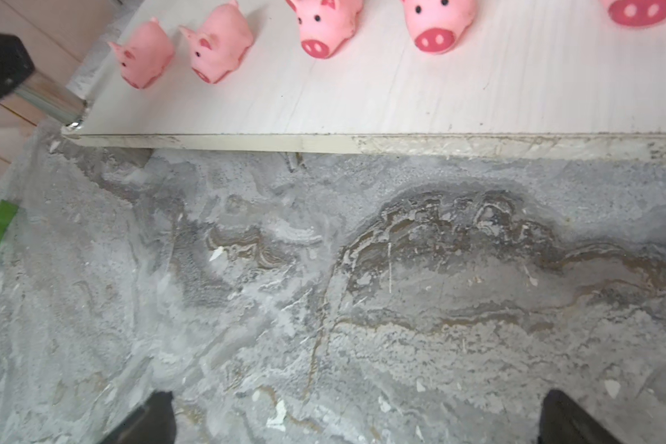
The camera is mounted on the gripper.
Say the figurine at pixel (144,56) is blown leftward. Does it drift toward the middle or the edge of the image?
(A) the middle (B) the edge
-> B
After releasing the figurine, which way in the camera image should the wrist move to get to the neighbour pig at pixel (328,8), right or left?
(A) left (B) right
-> B
Using a depth slice that isolates whichever of the figurine and the neighbour pig is nearer, would the slice contain the neighbour pig?
(A) yes (B) no
-> A
